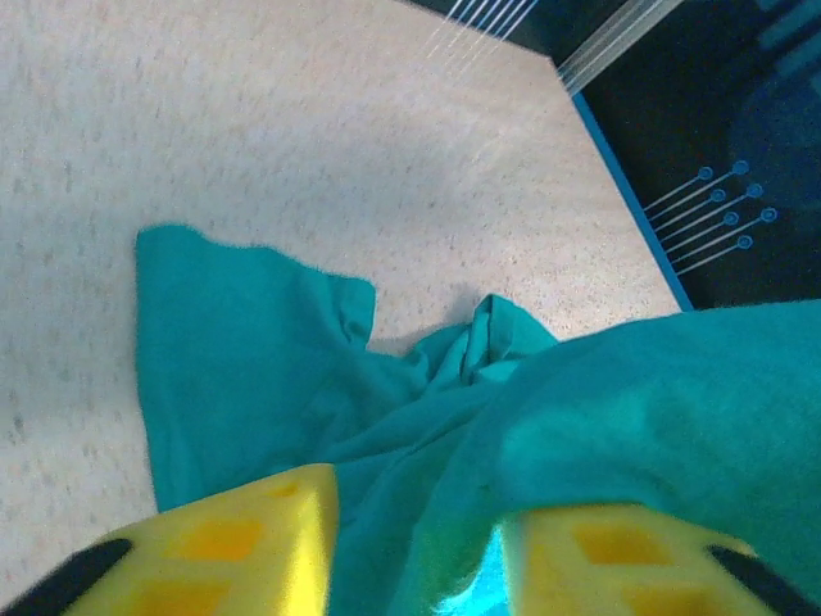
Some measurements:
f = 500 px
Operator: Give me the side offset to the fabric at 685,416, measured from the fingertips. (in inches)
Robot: right by 1.5
